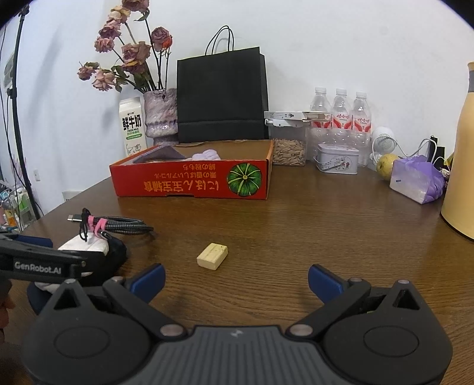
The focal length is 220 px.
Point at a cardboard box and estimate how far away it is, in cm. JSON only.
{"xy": [155, 171], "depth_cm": 38.6}
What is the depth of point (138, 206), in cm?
38.1
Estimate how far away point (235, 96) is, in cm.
51.6
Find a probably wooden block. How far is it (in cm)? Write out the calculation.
Pixel: (214, 253)
Edges: (204, 249), (221, 262)
Size in pixels = sqrt((221 - 204)^2 + (262 - 249)^2) = 21 px
True size: about 2.4 cm
Distance = focal length * true size / size in pixels = 220 * 2.4 / 21 = 25.1 cm
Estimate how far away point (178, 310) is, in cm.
17.7
